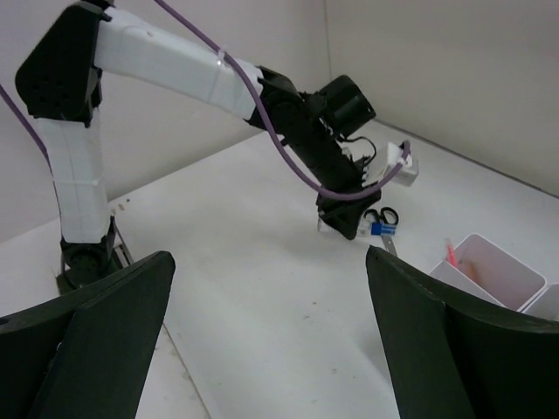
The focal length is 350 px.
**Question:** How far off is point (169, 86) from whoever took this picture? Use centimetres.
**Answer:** Approximately 39.2 centimetres

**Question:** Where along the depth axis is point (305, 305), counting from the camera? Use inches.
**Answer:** Approximately 21.2 inches

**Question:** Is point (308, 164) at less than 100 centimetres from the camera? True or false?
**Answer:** True

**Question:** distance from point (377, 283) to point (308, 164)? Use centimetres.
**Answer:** Approximately 36.9 centimetres

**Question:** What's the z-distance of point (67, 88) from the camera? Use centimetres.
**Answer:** Approximately 36.4 centimetres

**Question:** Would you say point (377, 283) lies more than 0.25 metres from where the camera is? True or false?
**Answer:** False

